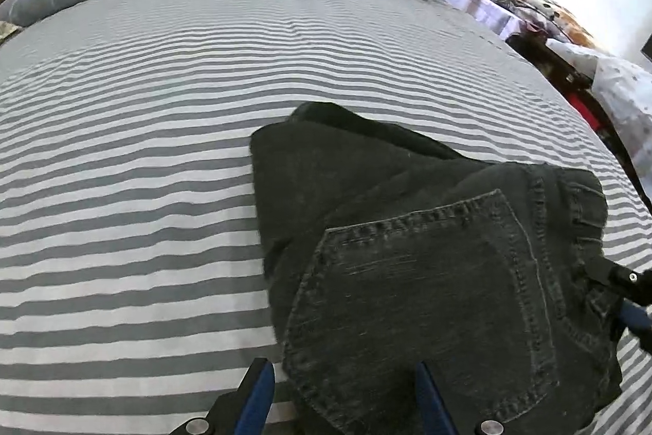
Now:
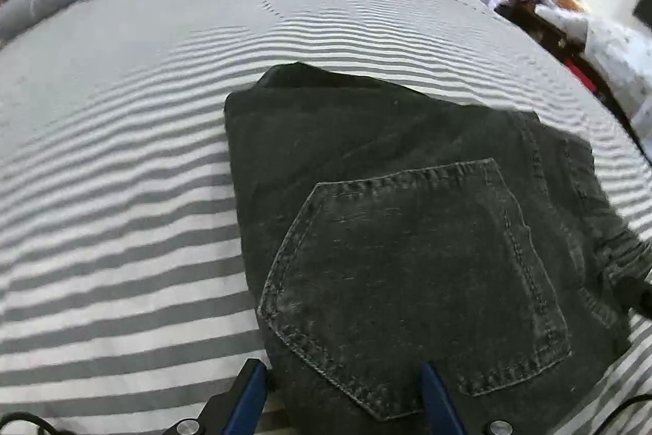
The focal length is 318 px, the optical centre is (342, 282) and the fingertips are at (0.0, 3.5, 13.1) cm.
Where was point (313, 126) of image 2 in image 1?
[334, 166]
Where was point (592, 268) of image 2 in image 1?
[584, 303]
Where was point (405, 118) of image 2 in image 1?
[417, 164]
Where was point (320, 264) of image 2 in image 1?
[334, 321]
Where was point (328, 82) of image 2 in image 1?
[353, 124]
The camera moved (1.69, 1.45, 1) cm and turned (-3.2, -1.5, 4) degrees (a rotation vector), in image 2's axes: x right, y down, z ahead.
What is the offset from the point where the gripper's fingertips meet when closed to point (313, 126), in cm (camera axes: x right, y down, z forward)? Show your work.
Same point in image 1: (334, 166)
Lens distortion: too large to triangulate
Depth ≈ 15.1 cm
Right of the camera ≈ -1.5 cm
Down from the camera ≈ -8.1 cm
From the fingertips = (right, down, depth) − fingertips = (-1.5, -8.1, 15.1) − (0.0, 3.5, 13.1) = (-1.5, -11.6, 2.0) cm
Is that point where the fingertips would close? no
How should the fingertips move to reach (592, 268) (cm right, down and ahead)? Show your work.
Same point in image 1: (584, 303)
Lens distortion: too large to triangulate
Depth ≈ 15.6 cm
Right of the camera ≈ 15.9 cm
Down from the camera ≈ -0.9 cm
From the fingertips = (right, down, depth) − fingertips = (15.9, -0.9, 15.6) − (0.0, 3.5, 13.1) = (15.9, -4.4, 2.5) cm
Is that point where the fingertips would close? no
